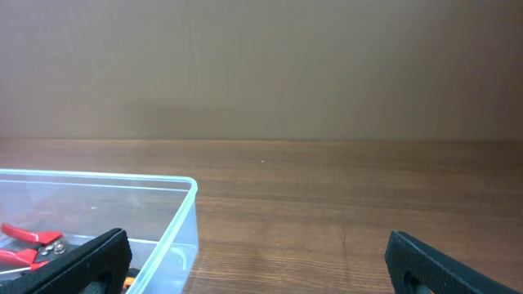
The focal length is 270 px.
remaining fingertip advance to the red pliers	15.9 centimeters.
claw alignment to the red pliers	Left by 27.4 centimeters; down by 18.4 centimeters.
the container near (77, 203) L-R distance from jaws	Left by 24.2 centimeters.
gripper approach offset of the container	21.0 centimeters.
